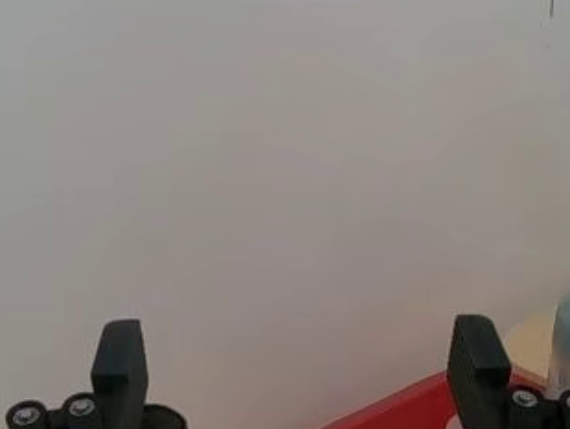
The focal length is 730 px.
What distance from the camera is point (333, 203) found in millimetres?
515

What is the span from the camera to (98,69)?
424 millimetres

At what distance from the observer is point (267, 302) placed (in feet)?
1.632

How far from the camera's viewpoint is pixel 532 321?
59.7cm

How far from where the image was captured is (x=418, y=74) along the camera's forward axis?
0.541 m

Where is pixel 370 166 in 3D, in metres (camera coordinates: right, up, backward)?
(0.062, 0.034, -0.527)

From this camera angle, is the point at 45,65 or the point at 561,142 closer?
the point at 45,65

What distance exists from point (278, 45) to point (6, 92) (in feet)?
0.569

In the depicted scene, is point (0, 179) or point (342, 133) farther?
point (342, 133)

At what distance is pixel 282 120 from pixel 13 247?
18.8cm

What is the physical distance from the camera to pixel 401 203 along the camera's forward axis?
0.547 m

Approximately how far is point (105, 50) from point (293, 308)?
212 millimetres

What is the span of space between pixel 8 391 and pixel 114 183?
0.137m

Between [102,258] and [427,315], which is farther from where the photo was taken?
[427,315]

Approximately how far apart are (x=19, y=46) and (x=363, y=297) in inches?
11.41

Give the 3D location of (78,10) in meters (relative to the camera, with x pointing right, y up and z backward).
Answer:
(-0.116, 0.114, -0.414)

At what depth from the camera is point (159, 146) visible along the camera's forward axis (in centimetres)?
44.5

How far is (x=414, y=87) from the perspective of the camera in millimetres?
540

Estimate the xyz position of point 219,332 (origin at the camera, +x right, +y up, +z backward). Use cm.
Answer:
(-4.4, -7.9, -48.2)

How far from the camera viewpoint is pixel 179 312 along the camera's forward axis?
1.527 feet

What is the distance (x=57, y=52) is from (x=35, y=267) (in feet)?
0.403
